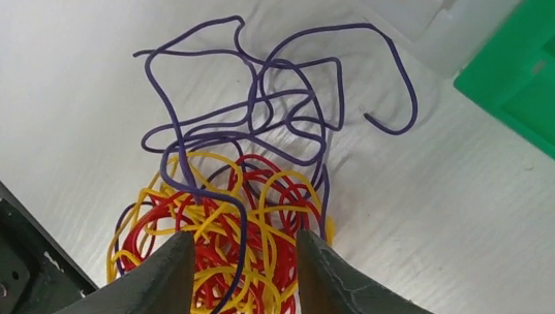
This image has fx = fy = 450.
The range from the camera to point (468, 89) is 0.143 meters.
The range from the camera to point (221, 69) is 0.210 meters.
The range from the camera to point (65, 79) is 0.245 meters.
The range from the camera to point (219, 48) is 0.208 meters.
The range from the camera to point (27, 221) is 0.280 meters.
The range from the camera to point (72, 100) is 0.246 meters.
